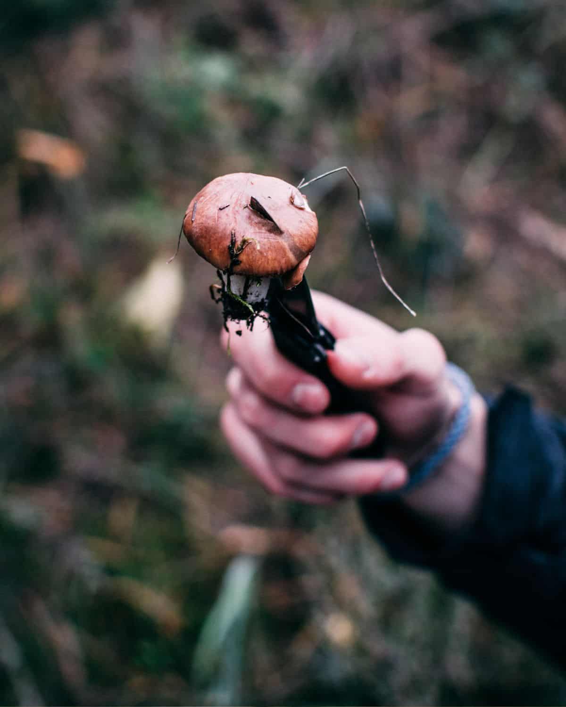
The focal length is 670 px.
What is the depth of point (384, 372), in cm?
33.3
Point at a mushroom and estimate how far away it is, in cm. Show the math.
Location: (250, 237)
Edge pixels: (247, 174), (252, 324)
Span in the image = √((252 − 247)² + (324 − 174)²) = 150 px
Physical span ≈ 5.5 cm
Depth = focal length × physical span ÷ span in the image = 670 × 5.5 ÷ 150 = 24.6 cm
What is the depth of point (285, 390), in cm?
34.3
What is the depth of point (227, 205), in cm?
24.5
